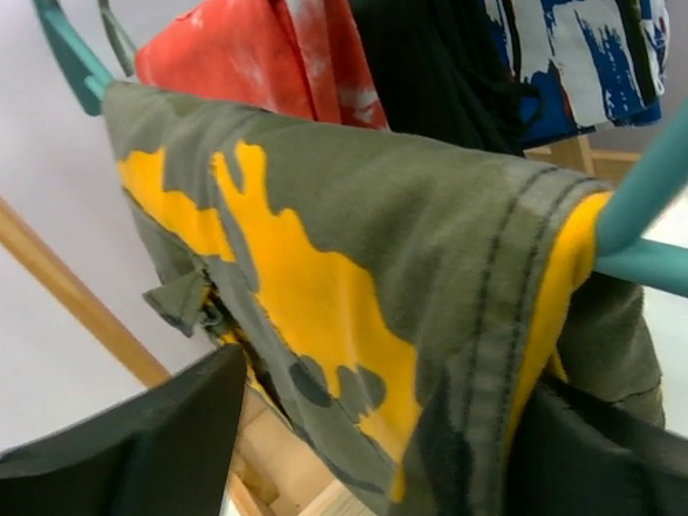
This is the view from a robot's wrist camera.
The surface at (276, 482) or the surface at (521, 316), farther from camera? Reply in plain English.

The surface at (276, 482).

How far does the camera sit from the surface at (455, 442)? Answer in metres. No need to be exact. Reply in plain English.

The camera is 0.10 meters from the surface at (455, 442).

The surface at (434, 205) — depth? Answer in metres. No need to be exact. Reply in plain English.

The surface at (434, 205) sits about 0.10 meters away.

